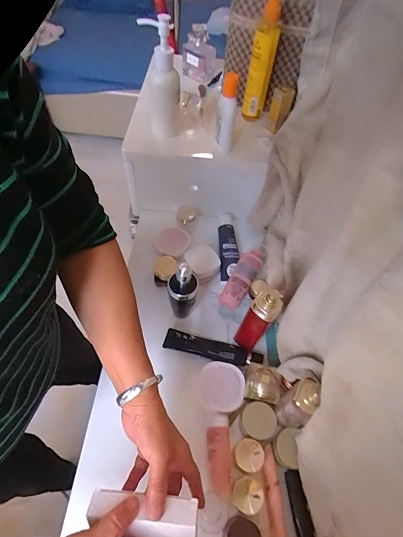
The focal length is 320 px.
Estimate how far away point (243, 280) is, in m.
0.567
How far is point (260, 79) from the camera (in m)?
0.580
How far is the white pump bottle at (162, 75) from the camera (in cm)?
56.3
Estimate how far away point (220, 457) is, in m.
0.433
